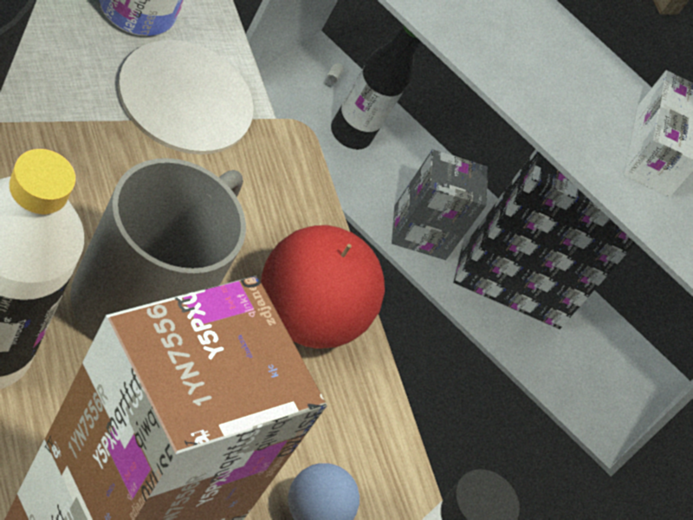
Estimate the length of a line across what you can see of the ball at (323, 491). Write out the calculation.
Actual size: about 3.8 cm
Edges: (289, 491), (358, 491)
Apparent size = 358 - 289 = 69 px
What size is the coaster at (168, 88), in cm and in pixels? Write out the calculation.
Actual size: about 8.8 cm
Edges: (122, 65), (247, 128)
Apparent size = sqrt((247 - 122)^2 + (128 - 65)^2) = 140 px
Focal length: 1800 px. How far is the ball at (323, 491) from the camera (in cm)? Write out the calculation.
Distance from the camera = focal length * actual size / apparent size = 1800 * 3.8 / 69 = 99.1 cm
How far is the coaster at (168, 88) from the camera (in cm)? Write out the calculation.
Distance from the camera = focal length * actual size / apparent size = 1800 * 8.8 / 140 = 113.1 cm
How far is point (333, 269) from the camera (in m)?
1.031
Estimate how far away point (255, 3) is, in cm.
247.3
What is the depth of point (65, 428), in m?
0.847
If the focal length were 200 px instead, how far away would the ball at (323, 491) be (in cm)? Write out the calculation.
Distance from the camera = focal length * actual size / apparent size = 200 * 3.8 / 69 = 11.0 cm
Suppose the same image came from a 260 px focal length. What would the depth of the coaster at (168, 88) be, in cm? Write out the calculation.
Distance from the camera = focal length * actual size / apparent size = 260 * 8.8 / 140 = 16.3 cm
